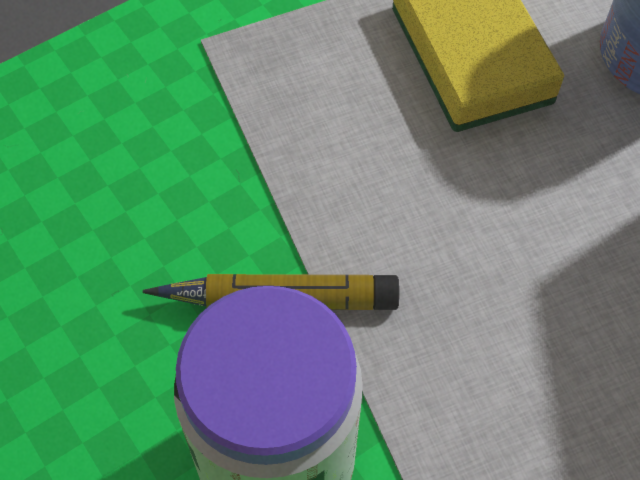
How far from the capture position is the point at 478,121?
0.545 m

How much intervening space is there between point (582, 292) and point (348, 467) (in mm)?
159

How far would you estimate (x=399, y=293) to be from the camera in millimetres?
502

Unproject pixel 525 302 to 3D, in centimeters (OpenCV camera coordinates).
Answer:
(10.1, 3.1, 50.0)

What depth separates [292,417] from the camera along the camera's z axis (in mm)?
355

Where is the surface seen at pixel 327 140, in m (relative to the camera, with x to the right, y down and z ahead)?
(0.004, -0.053, 0.546)

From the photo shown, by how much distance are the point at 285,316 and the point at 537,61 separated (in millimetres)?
243

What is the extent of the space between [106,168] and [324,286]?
0.141 metres

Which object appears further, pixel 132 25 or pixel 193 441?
pixel 132 25

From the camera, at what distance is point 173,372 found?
19.05 inches

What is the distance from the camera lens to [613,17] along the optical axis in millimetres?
543

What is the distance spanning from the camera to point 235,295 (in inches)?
14.88

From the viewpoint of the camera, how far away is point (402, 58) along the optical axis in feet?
1.879

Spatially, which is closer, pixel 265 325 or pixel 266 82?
pixel 265 325

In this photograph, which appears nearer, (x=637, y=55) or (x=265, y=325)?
(x=265, y=325)

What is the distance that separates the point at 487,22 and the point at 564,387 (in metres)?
0.203

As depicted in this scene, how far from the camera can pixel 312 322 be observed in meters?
0.373

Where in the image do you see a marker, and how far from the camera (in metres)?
[315, 285], 0.485 metres
